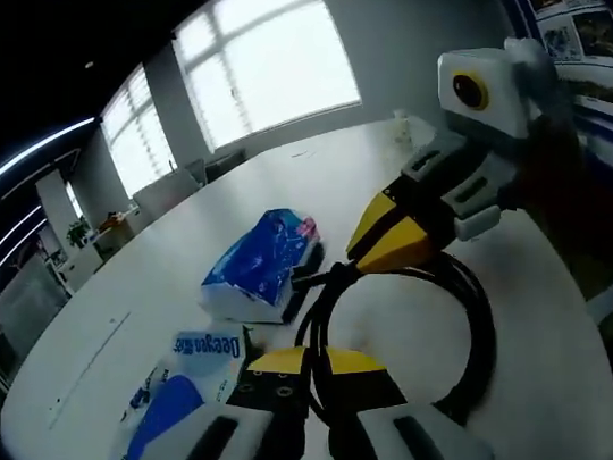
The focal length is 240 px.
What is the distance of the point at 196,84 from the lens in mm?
2192

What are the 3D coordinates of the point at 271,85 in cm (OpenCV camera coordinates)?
(-35.4, -138.3, 200.3)

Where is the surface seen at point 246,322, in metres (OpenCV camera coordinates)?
(-0.058, 0.087, 0.214)

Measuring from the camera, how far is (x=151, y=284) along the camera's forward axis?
0.372 m

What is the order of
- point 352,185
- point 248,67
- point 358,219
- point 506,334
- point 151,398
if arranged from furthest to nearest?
1. point 248,67
2. point 352,185
3. point 358,219
4. point 151,398
5. point 506,334

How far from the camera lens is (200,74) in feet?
6.945

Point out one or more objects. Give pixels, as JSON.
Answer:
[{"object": "table", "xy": [530, 323]}]

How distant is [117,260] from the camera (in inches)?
25.16

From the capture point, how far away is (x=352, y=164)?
58.8cm

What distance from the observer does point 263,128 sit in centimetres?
223.8

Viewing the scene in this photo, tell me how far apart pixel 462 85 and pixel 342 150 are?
2.354 feet

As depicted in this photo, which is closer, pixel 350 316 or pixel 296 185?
pixel 350 316

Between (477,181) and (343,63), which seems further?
(343,63)

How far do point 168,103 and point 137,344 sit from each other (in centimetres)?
311.6

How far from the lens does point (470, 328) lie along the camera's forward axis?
5.02 inches

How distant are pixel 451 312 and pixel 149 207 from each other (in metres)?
1.431

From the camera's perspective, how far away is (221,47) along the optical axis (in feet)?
6.195

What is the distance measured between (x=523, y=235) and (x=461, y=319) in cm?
13.5
